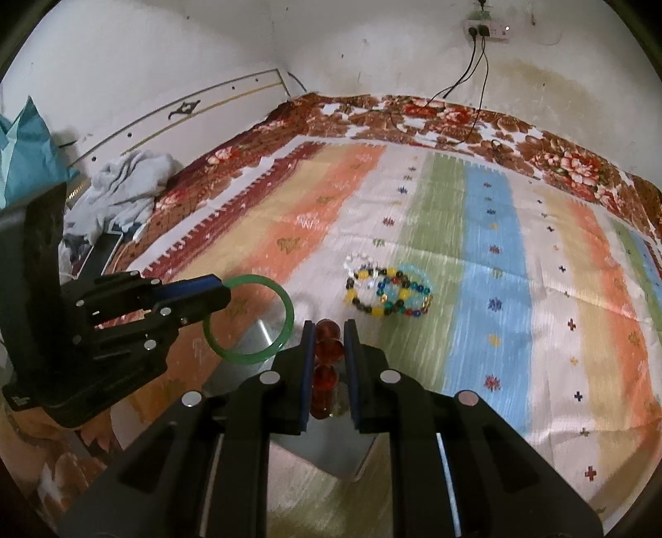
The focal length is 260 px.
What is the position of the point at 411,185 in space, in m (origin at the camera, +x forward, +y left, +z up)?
(0.506, -0.171, 0.176)

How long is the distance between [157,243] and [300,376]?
497 mm

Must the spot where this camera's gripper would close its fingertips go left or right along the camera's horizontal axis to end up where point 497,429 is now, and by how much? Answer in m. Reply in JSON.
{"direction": "right", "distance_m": 0.044}

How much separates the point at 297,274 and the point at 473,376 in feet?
0.869

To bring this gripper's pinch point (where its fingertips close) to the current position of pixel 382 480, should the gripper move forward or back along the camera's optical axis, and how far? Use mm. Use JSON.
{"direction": "forward", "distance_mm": 37}

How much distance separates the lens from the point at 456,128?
2.390ft

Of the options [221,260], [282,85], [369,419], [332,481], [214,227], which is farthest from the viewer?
[282,85]

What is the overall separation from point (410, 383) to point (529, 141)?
3.305ft

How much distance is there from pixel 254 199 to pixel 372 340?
0.395 meters

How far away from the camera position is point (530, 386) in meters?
0.201

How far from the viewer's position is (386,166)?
573 millimetres

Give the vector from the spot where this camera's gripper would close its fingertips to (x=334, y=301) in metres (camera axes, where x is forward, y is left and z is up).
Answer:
(0.193, -0.004, -0.006)

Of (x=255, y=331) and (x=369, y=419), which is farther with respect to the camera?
(x=255, y=331)

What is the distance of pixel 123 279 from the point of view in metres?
0.140

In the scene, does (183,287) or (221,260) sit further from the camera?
(221,260)

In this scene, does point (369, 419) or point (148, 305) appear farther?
point (148, 305)

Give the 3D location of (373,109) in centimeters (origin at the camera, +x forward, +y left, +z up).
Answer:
(86.8, -17.0, 63.7)

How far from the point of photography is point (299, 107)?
93.2 cm

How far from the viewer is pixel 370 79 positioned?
90.6 centimetres

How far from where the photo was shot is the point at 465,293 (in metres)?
0.310

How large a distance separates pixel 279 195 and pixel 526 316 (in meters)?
0.506

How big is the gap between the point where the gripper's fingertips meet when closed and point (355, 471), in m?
0.105

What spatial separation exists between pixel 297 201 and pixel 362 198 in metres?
0.129

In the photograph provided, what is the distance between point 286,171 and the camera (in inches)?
23.62

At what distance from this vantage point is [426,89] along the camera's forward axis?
821 millimetres

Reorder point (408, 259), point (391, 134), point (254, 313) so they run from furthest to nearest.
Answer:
point (391, 134), point (408, 259), point (254, 313)

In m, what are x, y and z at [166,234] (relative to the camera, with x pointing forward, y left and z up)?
(0.447, 0.342, 0.070)
